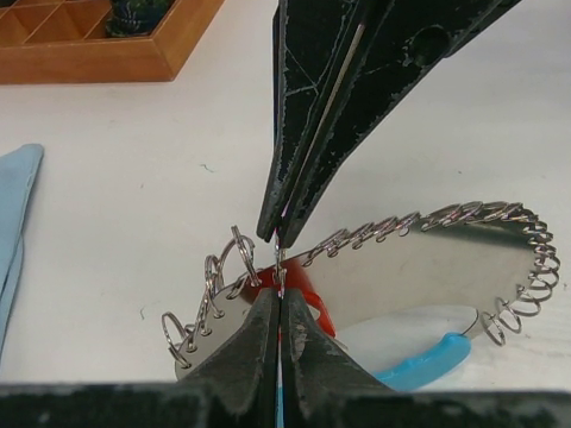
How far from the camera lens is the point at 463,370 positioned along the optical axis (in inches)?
9.68

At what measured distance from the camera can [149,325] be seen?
1.015ft

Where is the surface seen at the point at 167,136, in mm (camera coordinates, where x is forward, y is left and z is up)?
(432, 109, 72)

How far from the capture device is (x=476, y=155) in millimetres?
336

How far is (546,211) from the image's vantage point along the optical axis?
295mm

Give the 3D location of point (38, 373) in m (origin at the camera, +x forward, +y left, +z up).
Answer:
(0.305, 0.166, -0.107)

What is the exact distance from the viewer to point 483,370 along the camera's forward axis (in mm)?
243

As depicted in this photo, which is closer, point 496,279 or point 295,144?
point 295,144

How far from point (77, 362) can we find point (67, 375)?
1.0 cm

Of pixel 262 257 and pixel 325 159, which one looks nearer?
pixel 325 159

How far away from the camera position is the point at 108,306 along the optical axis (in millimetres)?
327

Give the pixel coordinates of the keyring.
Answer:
(435, 221)

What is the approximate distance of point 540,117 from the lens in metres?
0.346

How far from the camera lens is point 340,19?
10.1 cm

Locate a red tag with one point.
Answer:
(313, 296)

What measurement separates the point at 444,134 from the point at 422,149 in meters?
0.021

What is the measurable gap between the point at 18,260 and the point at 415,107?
343mm

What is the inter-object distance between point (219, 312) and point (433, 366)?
0.418 feet

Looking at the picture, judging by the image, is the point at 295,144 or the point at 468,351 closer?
the point at 295,144
